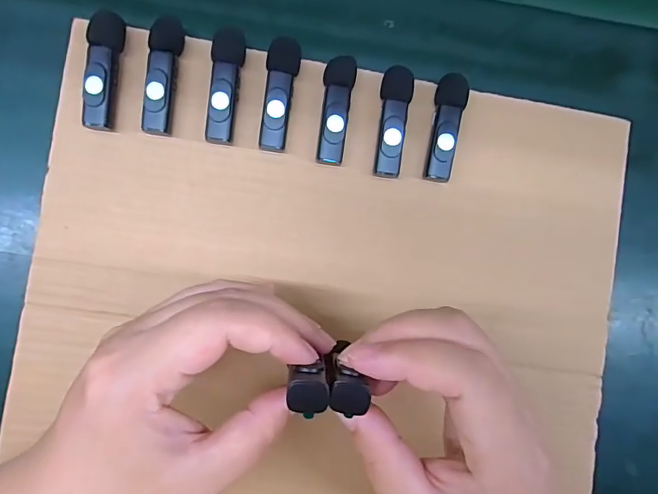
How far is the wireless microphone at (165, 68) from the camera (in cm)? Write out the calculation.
Opposite edges: (170, 16), (152, 134)
Real size across the line of sight: about 6.8 cm
Apparent size = sqrt((170 - 152)^2 + (134 - 16)^2) = 119 px
Focal length: about 460 px
Distance = focal length * real size / apparent size = 460 * 6.8 / 119 = 26.3 cm
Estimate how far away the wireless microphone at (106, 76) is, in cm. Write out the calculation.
Opposite edges: (107, 10), (99, 129)
Real size across the line of sight: about 6.8 cm
Apparent size = sqrt((107 - 99)^2 + (129 - 10)^2) = 119 px
Distance = focal length * real size / apparent size = 460 * 6.8 / 119 = 26.3 cm
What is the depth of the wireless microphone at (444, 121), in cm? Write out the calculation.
Opposite edges: (456, 73), (434, 181)
Real size across the line of sight: about 6.7 cm
Apparent size = sqrt((456 - 434)^2 + (181 - 73)^2) = 110 px
Distance = focal length * real size / apparent size = 460 * 6.7 / 110 = 28.0 cm
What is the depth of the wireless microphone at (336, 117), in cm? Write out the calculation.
Opposite edges: (342, 56), (327, 164)
Real size across the line of sight: about 6.5 cm
Apparent size = sqrt((342 - 327)^2 + (164 - 56)^2) = 109 px
Distance = focal length * real size / apparent size = 460 * 6.5 / 109 = 27.4 cm
